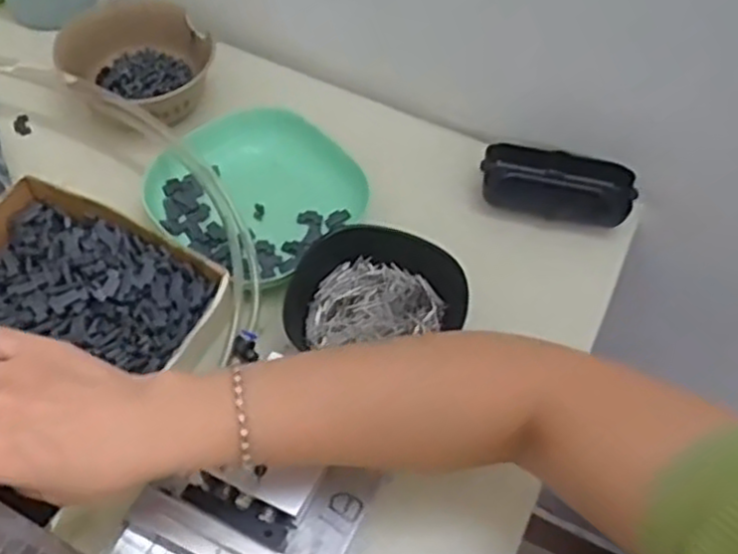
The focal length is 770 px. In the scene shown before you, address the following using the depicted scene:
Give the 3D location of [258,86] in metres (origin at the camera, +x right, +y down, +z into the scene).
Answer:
(-0.086, -0.148, 0.604)

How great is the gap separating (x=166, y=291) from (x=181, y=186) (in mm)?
102

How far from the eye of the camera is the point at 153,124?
1.725 ft

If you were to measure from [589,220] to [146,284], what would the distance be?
1.027 ft

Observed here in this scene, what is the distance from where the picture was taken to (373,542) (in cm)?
43.1

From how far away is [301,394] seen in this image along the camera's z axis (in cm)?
38.8

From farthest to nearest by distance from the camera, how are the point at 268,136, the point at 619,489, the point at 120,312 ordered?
the point at 268,136
the point at 120,312
the point at 619,489

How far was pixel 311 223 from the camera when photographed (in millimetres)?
551

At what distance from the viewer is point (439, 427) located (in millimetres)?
382

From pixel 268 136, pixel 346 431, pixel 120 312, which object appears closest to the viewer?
pixel 346 431

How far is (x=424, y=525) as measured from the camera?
43.6 cm

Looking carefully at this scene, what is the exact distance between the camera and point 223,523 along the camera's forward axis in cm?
40.7

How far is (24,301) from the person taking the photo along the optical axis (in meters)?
0.479

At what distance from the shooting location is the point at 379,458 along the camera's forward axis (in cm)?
39.0

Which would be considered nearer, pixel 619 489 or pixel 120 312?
pixel 619 489

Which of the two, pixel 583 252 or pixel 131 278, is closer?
pixel 131 278

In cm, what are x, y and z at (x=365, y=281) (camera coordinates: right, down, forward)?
(-0.2, 0.3, 50.8)

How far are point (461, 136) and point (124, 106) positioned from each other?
0.244 m

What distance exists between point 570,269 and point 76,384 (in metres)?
0.352

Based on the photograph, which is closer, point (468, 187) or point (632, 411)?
point (632, 411)

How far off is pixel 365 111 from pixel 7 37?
300 millimetres

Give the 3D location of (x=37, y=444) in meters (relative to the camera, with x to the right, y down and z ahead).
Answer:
(-0.151, 0.076, 0.344)

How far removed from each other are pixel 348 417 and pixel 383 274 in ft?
0.474
